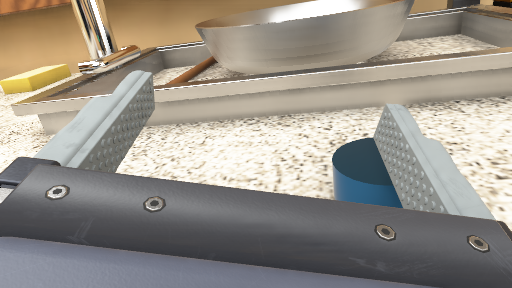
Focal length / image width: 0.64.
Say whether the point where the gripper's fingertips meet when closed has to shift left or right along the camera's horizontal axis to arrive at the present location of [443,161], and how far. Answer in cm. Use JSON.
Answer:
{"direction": "right", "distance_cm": 6.3}

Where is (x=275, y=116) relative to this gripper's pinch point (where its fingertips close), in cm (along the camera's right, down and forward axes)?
(1.5, -1.1, 19.6)

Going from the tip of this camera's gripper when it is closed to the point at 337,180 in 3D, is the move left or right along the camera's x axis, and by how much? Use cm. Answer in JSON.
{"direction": "right", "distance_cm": 4.3}

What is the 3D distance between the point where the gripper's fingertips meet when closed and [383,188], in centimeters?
7.5

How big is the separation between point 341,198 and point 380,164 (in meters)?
0.03

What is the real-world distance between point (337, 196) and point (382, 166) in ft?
0.11

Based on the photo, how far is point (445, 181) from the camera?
0.11 m

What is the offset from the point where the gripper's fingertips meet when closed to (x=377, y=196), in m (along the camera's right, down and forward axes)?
(0.059, 0.047, 0.015)

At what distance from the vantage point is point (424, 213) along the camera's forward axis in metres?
0.08

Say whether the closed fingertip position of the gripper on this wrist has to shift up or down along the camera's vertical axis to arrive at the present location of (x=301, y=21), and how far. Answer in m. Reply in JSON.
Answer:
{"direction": "up", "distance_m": 0.114}

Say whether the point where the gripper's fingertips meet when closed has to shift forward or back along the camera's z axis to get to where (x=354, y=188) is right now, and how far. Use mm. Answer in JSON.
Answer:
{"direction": "forward", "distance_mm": 21}

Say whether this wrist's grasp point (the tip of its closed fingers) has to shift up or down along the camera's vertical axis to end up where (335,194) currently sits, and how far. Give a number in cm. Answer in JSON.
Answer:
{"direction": "down", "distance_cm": 5.0}

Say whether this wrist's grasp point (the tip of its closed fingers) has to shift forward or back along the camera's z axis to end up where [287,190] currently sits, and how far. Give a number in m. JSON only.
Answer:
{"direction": "forward", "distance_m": 0.064}

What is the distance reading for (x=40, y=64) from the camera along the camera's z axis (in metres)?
0.96

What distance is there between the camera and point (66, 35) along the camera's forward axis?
90.9 cm

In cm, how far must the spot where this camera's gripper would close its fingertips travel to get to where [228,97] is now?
20.2

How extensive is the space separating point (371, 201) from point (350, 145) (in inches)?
1.93

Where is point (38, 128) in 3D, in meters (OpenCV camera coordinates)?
(-0.291, -0.021, 0.445)

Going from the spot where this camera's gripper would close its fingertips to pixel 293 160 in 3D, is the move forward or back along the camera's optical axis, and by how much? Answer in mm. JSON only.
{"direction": "forward", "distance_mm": 101}

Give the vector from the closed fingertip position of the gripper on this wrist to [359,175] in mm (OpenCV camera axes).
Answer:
(52, 36, 22)
